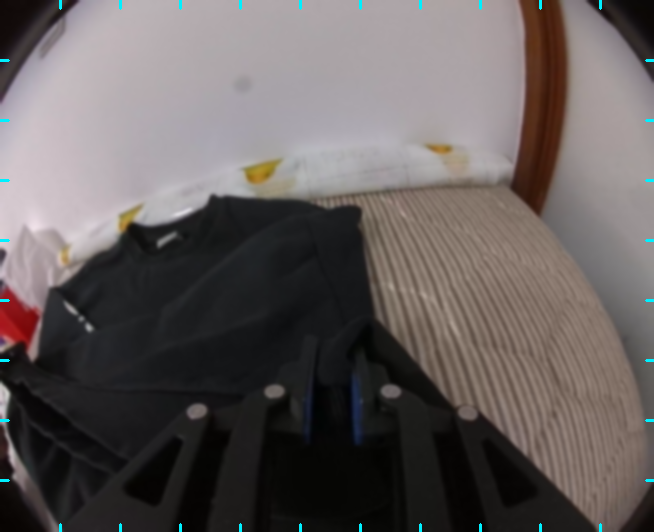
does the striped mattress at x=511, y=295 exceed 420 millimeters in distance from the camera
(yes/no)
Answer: no
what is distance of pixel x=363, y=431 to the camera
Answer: 65 millimeters
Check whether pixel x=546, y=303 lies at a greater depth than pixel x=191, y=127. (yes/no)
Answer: no
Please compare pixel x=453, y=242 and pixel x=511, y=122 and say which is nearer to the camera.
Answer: pixel x=453, y=242
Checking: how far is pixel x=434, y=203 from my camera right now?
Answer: 293 millimeters
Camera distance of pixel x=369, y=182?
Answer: 303 millimeters
